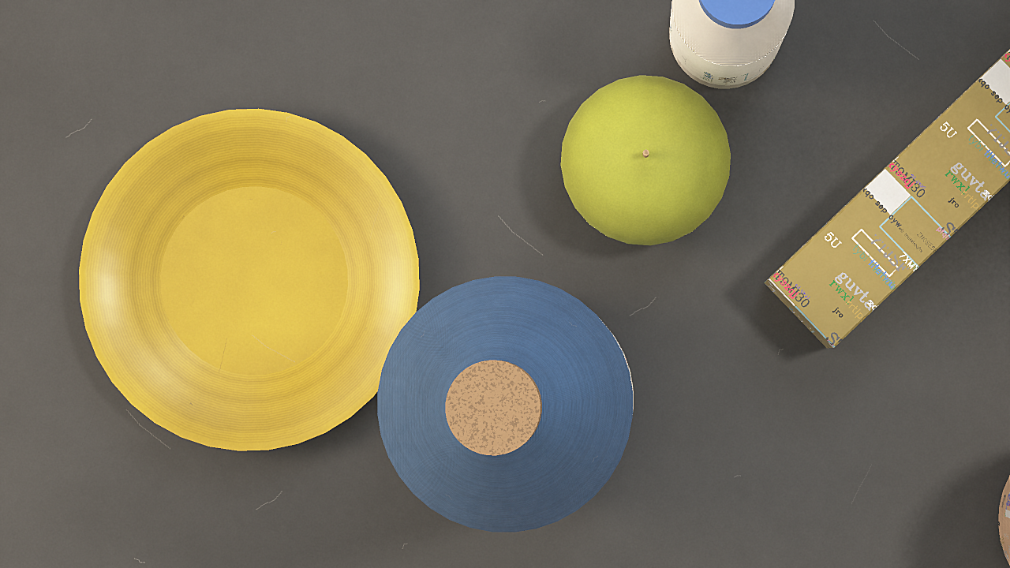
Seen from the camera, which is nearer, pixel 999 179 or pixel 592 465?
pixel 592 465

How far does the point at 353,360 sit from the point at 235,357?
5.3cm

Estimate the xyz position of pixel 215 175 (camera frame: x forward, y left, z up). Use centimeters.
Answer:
(116.7, 12.4, 4.7)

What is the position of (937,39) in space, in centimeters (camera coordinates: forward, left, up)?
(116.2, -18.5, 10.5)

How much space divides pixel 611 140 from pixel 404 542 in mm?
200

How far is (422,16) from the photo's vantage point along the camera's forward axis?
117.3cm

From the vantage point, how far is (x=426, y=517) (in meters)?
1.166

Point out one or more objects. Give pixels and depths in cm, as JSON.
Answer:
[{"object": "bottle", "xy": [505, 404], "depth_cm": 85.5}]

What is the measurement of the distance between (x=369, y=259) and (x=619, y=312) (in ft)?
0.359

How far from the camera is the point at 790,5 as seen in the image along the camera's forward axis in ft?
3.461

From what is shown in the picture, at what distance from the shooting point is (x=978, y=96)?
1.117 meters

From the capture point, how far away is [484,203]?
1.169m

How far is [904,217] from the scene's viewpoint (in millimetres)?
1117

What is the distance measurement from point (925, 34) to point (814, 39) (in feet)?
0.154

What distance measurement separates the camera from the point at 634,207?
3.628ft

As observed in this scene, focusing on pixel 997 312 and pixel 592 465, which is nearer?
pixel 592 465

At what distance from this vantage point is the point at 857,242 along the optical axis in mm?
1117
